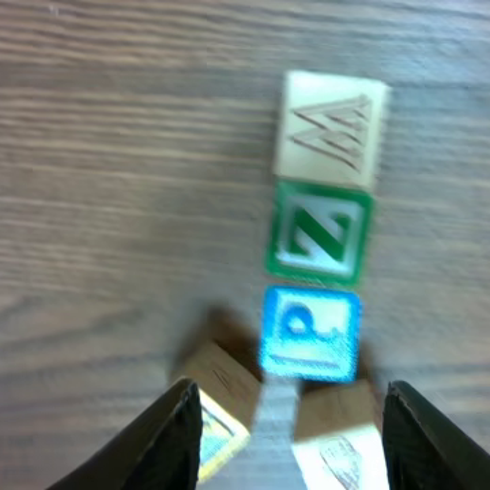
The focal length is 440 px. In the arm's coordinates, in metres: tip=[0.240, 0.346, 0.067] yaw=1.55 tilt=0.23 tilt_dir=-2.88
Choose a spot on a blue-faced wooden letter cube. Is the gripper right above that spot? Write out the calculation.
Blue-faced wooden letter cube: pixel (311, 315)
Going straight down, the gripper lands at: (300, 323)
Gap right in the image ~ 0.003 m
Gap up in the image ~ 0.003 m
Image right, in the arm's axes = (cos(yaw), sin(yaw)) = (cos(1.55), sin(1.55)) = (0.021, 1.000)
Image up, in the arm's axes = (-sin(yaw), cos(yaw)) = (-1.000, 0.021)
Move = gap right * image right + gap up * image up = 0.003 * (0.021, 1.000) + 0.003 * (-1.000, 0.021) = (-0.003, 0.003) m
Target = tip + move = (0.240, 0.346) + (-0.003, 0.003) = (0.237, 0.349) m
Length of the move = sqrt((-0.003)**2 + 0.003**2) = 0.004 m
Lined up (within 0.02 m)? 0.004 < 0.02, so yes
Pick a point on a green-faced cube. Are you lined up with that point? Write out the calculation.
Green-faced cube: pixel (323, 213)
Going straight down, the gripper lands at: (300, 323)
Gap right in the image ~ 0.006 m
Gap up in the image ~ 0.036 m
Image right, in the arm's axes = (cos(yaw), sin(yaw)) = (cos(1.55), sin(1.55)) = (0.021, 1.000)
Image up, in the arm's axes = (-sin(yaw), cos(yaw)) = (-1.000, 0.021)
Move = gap right * image right + gap up * image up = 0.006 * (0.021, 1.000) + 0.036 * (-1.000, 0.021) = (-0.036, 0.007) m
Target = tip + move = (0.240, 0.346) + (-0.036, 0.007) = (0.204, 0.353) m
Length of the move = sqrt((-0.036)**2 + 0.007**2) = 0.037 m
Lined up (within 0.02 m)? 0.037 >= 0.02, so no
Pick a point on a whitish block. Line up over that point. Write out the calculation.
Whitish block: pixel (335, 104)
Going straight down, the gripper lands at: (300, 323)
Gap right in the image ~ 0.010 m
Gap up in the image ~ 0.067 m
Image right, in the arm's axes = (cos(yaw), sin(yaw)) = (cos(1.55), sin(1.55)) = (0.021, 1.000)
Image up, in the arm's axes = (-sin(yaw), cos(yaw)) = (-1.000, 0.021)
Move = gap right * image right + gap up * image up = 0.010 * (0.021, 1.000) + 0.067 * (-1.000, 0.021) = (-0.067, 0.011) m
Target = tip + move = (0.240, 0.346) + (-0.067, 0.011) = (0.173, 0.357) m
Length of the move = sqrt((-0.067)**2 + 0.011**2) = 0.068 m
Lined up already (within 0.02 m)? 0.068 >= 0.02, so no
